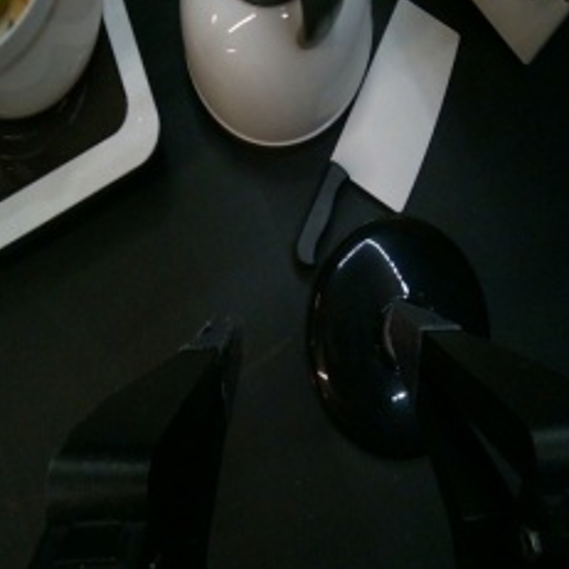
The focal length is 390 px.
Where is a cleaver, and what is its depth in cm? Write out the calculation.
Pixel: (405, 89)
Edges: (345, 127), (422, 159)
Apparent span = sqrt((422 - 345)**2 + (159 - 127)**2) = 83 px
Real span ~ 4.9 cm
Depth = focal length * real span / apparent span = 390 * 4.9 / 83 = 23.0 cm
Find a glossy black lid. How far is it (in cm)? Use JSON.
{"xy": [353, 346], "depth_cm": 22.0}
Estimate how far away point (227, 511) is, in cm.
21.7
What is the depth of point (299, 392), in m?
0.22
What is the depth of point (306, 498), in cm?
21.8
